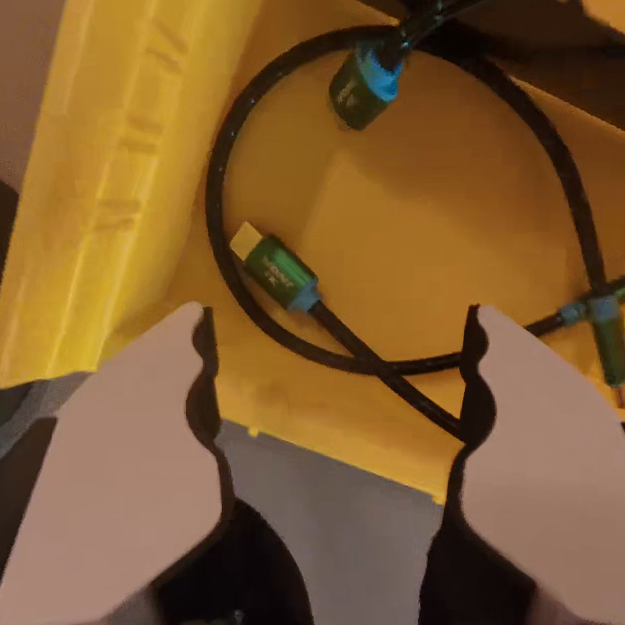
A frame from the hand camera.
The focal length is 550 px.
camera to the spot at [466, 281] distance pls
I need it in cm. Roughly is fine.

About 23 cm.

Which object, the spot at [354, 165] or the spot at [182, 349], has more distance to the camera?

The more distant is the spot at [354, 165].

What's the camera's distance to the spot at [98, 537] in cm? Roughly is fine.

It's roughly 7 cm from the lens.

